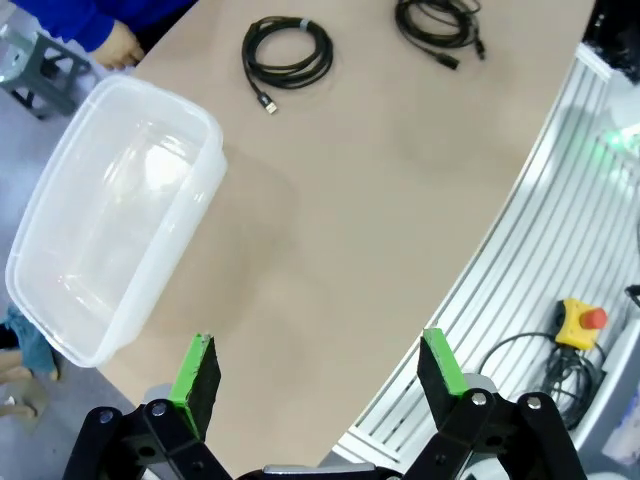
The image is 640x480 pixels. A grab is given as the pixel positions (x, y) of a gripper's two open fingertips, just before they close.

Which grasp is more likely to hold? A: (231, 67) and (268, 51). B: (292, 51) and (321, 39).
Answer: A

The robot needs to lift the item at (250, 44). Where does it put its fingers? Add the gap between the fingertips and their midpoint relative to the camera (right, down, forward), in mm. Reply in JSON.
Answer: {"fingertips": [[237, 62], [263, 55]], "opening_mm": 40, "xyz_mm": [-101, -279, 486]}

